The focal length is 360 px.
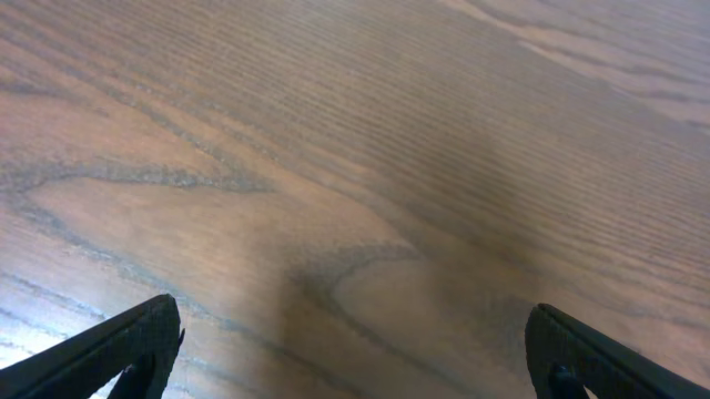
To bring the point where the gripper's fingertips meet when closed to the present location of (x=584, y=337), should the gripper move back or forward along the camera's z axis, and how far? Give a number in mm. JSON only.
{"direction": "back", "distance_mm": 21}

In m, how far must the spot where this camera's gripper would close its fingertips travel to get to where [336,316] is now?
0.074

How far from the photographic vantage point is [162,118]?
17.9 cm

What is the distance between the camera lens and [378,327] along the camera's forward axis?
0.553 ft

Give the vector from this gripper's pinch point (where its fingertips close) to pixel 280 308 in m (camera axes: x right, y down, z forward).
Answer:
(-0.032, 0.015, 0.067)

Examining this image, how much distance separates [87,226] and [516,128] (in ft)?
0.790

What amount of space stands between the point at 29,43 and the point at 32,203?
0.280 feet

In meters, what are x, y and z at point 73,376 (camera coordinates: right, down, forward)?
(-0.047, 0.030, 0.060)

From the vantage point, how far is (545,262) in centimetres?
20.1

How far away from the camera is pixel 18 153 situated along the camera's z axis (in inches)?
6.24

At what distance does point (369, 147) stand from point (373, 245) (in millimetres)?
55

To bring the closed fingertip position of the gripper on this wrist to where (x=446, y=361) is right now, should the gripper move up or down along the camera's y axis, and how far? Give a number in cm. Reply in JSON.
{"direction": "down", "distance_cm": 4.3}

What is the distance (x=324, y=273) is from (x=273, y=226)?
33 millimetres

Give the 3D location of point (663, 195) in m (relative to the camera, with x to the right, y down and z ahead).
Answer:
(0.210, -0.002, 0.240)

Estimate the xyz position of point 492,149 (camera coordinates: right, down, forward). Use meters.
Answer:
(0.086, -0.030, 0.221)

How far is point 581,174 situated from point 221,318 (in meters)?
0.228

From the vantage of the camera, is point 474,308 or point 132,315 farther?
point 474,308

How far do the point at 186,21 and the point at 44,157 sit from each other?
0.102m

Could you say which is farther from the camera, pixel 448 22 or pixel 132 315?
pixel 448 22

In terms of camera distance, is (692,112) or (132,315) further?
(692,112)

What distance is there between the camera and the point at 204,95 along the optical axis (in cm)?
18.9

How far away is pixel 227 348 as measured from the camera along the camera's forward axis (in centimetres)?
15.2

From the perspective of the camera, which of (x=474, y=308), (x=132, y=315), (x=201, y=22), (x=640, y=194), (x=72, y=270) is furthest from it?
(x=640, y=194)

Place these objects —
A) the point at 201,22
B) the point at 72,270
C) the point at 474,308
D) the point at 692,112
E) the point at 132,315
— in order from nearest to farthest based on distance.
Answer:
the point at 132,315 < the point at 72,270 < the point at 474,308 < the point at 201,22 < the point at 692,112

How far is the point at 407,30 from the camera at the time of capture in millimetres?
239

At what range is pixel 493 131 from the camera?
226 millimetres

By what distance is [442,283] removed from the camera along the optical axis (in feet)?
0.600
